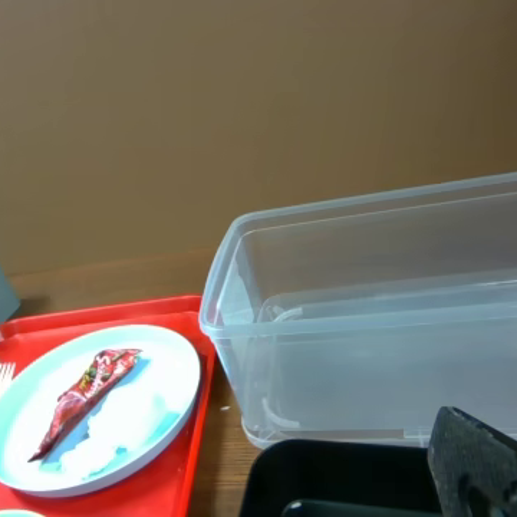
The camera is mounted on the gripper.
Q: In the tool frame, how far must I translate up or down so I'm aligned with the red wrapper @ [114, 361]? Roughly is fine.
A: 20 centimeters down
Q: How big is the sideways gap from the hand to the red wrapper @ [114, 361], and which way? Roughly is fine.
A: 9 centimeters to the left
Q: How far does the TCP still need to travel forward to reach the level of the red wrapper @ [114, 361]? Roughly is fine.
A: around 28 centimeters
